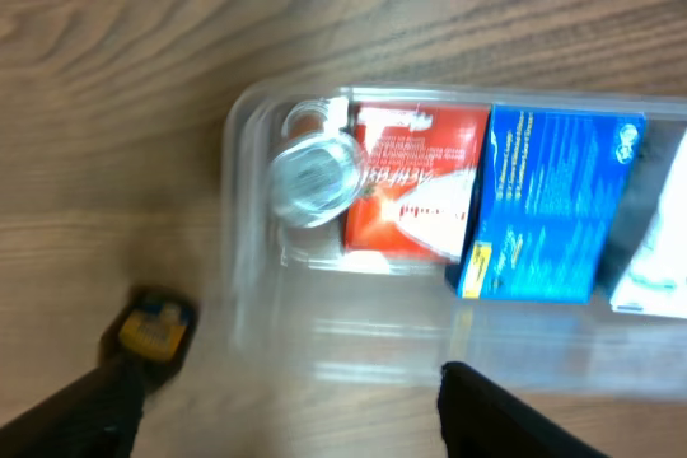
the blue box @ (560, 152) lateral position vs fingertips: Right by 146 millimeters
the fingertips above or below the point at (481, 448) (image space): Above
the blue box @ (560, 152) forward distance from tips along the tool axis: 146 millimeters
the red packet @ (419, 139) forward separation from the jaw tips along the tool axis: 150 millimeters
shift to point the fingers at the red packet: Right by 70 millimeters, up by 19 millimeters
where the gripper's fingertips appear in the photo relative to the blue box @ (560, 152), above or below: Below
